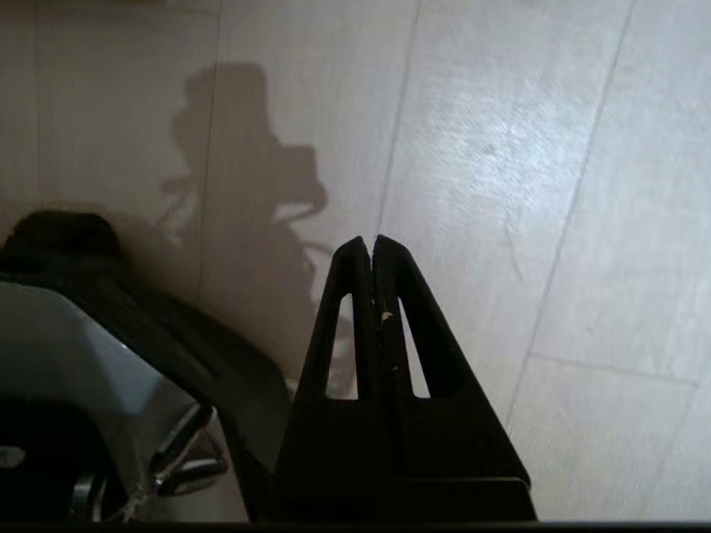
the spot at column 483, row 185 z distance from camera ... 21.0in
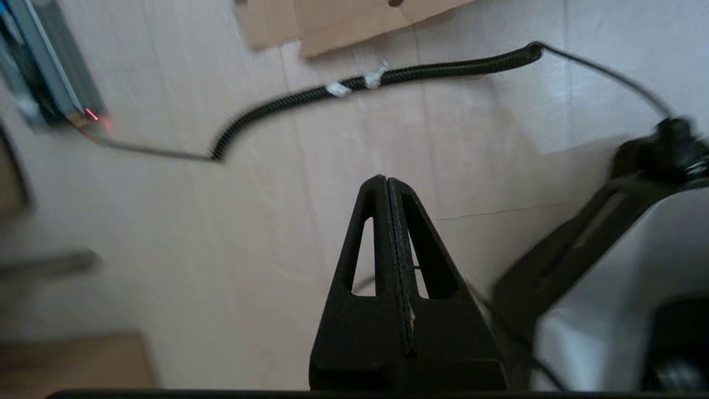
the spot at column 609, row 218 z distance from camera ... 13.3in
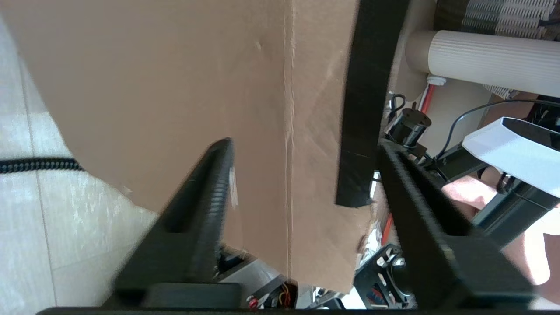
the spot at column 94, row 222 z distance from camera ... 22.5in
